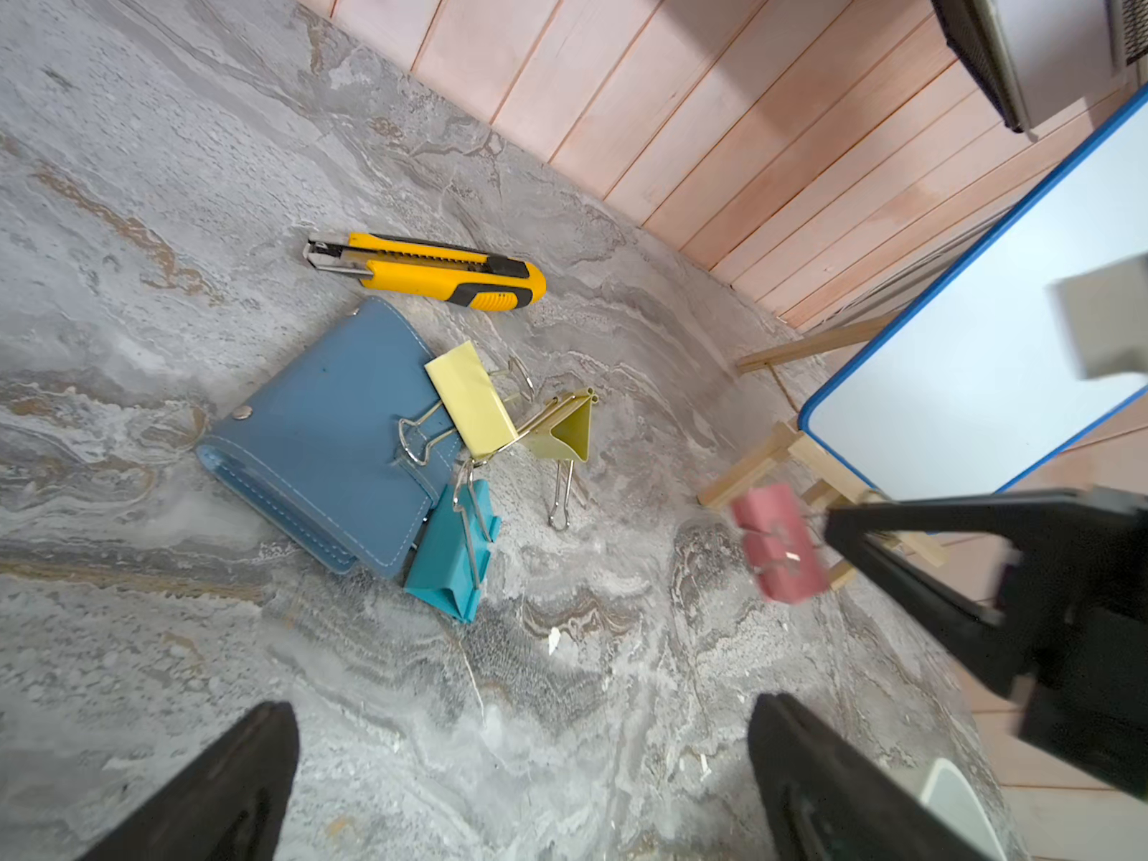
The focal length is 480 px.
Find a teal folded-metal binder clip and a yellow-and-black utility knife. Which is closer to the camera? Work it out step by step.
Teal folded-metal binder clip: at (452, 560), depth ≈ 19.4 cm
Yellow-and-black utility knife: at (452, 273), depth ≈ 26.9 cm
Comparison: 19.4 < 26.9
Answer: teal folded-metal binder clip
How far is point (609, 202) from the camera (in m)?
0.52
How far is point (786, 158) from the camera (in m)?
0.51
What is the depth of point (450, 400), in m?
0.23
